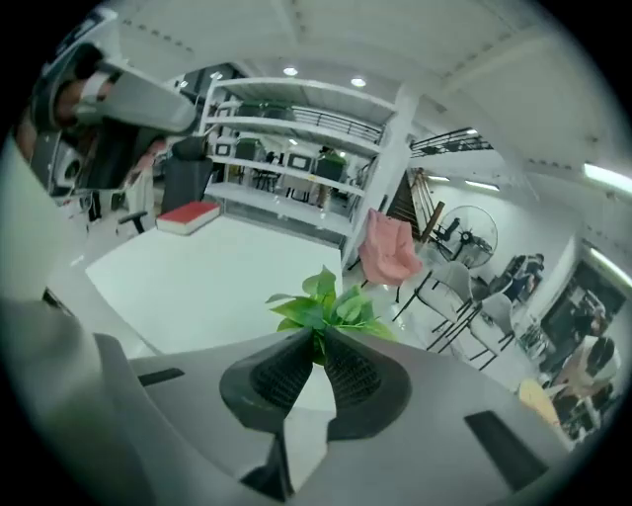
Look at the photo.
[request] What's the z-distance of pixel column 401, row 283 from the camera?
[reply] about 1.54 meters
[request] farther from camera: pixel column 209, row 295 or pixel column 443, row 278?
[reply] pixel column 443, row 278
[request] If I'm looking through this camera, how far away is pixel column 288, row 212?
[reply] about 1.57 meters
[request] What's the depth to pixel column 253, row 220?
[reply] about 2.34 meters
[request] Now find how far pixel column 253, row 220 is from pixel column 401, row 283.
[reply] about 2.35 meters
